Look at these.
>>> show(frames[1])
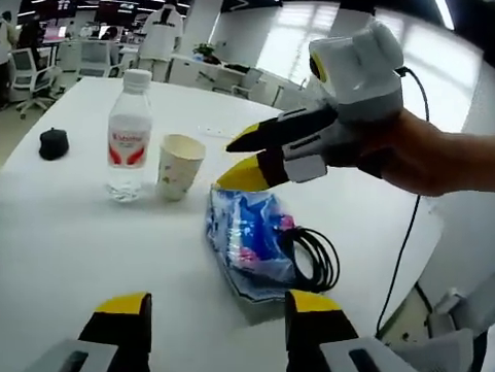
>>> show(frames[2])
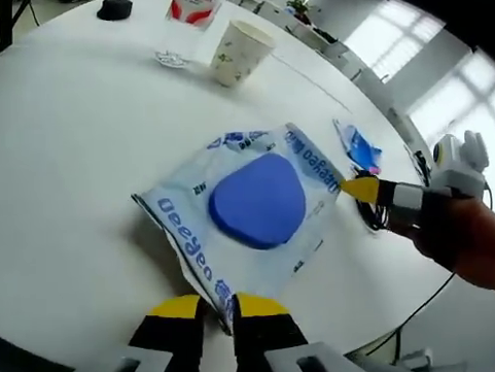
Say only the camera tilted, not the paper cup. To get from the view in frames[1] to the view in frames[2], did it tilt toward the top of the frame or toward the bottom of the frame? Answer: Toward the bottom of the frame
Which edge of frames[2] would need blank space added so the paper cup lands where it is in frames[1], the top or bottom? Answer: Top
